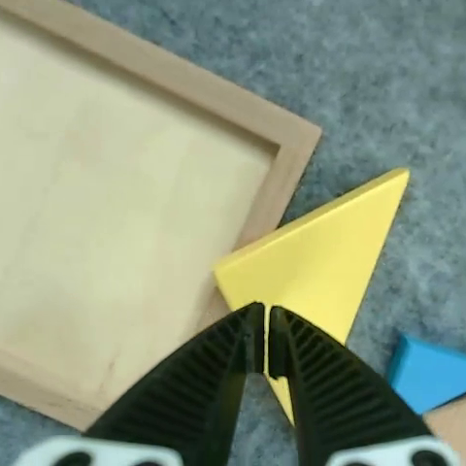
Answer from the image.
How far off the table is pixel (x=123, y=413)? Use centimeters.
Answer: Its height is 6.6 cm.
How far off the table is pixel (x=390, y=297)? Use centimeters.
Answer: Its height is 0.0 cm.
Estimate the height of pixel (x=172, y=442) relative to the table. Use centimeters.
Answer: Its height is 7.1 cm.
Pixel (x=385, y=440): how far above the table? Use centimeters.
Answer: It's 7.1 cm up.
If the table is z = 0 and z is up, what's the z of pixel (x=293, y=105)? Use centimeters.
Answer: Its height is 0.0 cm.
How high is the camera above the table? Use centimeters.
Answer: The camera is at 14.4 cm.
